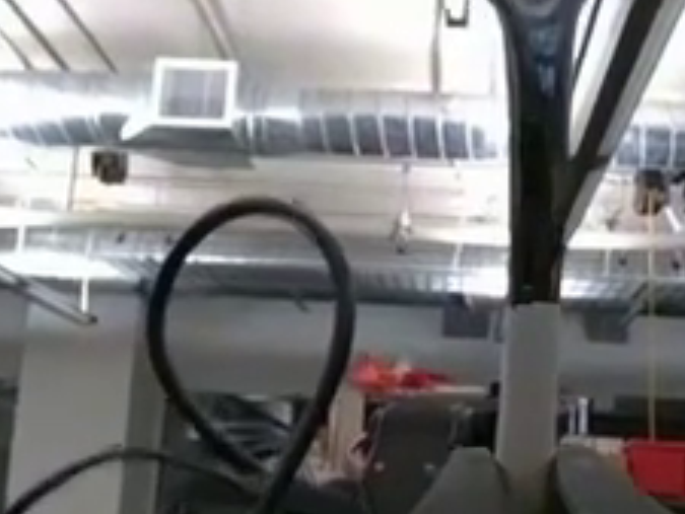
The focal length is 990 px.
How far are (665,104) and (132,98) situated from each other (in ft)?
7.417

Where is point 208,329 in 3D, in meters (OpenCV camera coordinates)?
(-0.726, 0.411, 5.480)

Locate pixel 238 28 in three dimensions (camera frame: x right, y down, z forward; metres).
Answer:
(-0.410, -0.925, 4.103)

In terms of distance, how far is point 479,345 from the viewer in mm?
5120

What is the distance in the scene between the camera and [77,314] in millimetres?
5645

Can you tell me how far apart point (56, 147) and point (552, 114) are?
4608 millimetres

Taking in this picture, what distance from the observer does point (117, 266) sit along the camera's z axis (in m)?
5.481

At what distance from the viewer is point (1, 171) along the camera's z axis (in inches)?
196.14

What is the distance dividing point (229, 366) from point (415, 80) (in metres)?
1.996

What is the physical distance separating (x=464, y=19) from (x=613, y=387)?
2154 millimetres

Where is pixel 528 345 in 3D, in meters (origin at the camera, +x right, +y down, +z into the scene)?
(0.019, 0.009, 0.096)

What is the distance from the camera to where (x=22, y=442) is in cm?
555.2

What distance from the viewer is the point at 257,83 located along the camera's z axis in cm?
417.5

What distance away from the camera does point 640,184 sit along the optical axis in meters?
4.866

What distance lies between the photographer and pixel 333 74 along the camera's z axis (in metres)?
4.275

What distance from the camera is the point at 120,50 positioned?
4366mm

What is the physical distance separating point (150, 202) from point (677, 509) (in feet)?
11.548
